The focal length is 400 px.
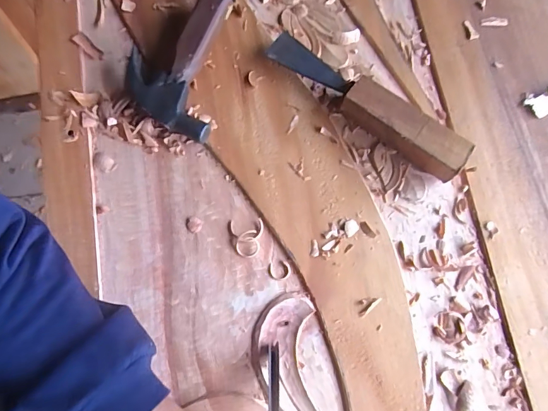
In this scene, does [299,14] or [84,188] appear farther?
[299,14]

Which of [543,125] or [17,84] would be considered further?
[17,84]

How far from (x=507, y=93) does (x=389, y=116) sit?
143mm

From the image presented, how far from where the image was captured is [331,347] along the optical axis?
360mm

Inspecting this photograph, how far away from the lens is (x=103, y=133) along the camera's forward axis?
39.8cm

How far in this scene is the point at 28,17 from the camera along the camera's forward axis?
1249 mm

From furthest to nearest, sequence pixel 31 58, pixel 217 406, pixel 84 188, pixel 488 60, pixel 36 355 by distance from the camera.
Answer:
pixel 31 58, pixel 488 60, pixel 84 188, pixel 217 406, pixel 36 355

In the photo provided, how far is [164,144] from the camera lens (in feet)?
1.31

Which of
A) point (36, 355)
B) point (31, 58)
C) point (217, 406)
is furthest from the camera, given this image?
point (31, 58)

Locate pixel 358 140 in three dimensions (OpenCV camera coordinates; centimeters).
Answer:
(8.6, -6.6, 40.6)

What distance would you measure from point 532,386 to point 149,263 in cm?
36.1

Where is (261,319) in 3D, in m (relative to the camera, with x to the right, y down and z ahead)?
(-0.011, 0.104, 0.364)

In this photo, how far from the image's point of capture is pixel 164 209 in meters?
0.39

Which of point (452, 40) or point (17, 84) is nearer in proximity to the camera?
point (452, 40)

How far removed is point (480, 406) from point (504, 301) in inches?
3.80

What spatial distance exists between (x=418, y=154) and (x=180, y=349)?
283mm

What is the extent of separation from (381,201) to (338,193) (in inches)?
1.75

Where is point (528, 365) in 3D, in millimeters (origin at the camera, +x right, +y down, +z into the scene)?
(227, 143, 356)

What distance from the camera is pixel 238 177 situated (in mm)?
392

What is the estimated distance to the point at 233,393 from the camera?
34.9 cm

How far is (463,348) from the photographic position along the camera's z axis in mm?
363

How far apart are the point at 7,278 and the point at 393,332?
0.31 metres

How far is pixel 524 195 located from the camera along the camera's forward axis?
392mm
